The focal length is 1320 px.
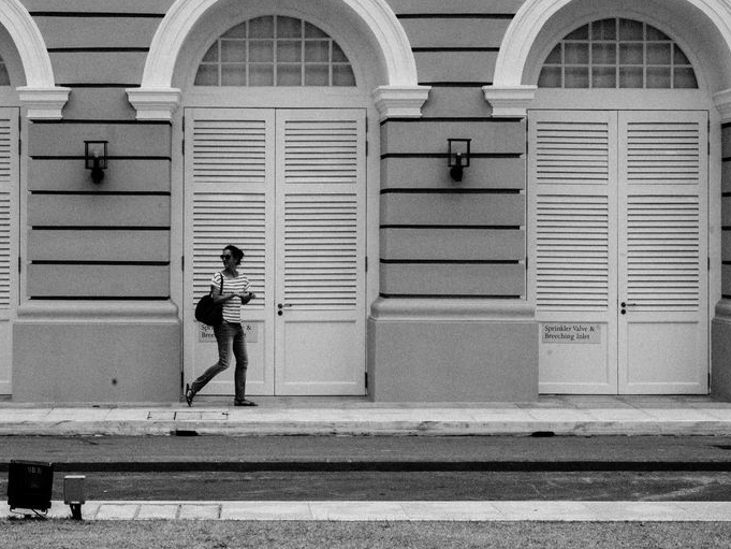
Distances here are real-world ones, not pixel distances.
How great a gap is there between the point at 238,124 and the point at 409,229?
8.35ft

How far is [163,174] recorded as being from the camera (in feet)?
52.4

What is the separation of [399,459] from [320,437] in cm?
181

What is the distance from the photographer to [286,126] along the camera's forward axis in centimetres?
1662

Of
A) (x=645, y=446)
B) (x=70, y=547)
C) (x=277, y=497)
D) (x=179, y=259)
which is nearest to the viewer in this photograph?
(x=70, y=547)

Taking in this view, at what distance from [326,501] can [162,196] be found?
662 cm

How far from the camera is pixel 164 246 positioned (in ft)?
52.4

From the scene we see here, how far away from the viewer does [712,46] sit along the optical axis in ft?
55.3

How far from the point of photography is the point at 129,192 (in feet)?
52.3

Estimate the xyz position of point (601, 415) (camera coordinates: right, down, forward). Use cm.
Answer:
(267, 159, 1533)

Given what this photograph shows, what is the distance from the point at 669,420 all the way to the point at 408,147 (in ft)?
14.5

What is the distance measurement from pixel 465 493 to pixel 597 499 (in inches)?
41.0

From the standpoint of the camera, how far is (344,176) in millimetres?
16753

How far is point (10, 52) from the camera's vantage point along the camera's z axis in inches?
637

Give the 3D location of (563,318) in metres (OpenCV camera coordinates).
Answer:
(2.51, 0.56, 17.16)

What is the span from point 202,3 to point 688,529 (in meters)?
9.26

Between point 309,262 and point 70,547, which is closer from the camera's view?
point 70,547

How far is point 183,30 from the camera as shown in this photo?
1582 cm

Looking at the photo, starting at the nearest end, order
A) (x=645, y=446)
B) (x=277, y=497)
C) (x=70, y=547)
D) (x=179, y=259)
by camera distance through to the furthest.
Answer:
1. (x=70, y=547)
2. (x=277, y=497)
3. (x=645, y=446)
4. (x=179, y=259)

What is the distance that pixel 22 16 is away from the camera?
15.6 metres

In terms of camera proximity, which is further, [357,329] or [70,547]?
[357,329]

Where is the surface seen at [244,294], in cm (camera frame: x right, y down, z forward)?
(-145, 24, 1578)

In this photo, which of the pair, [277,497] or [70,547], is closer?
[70,547]
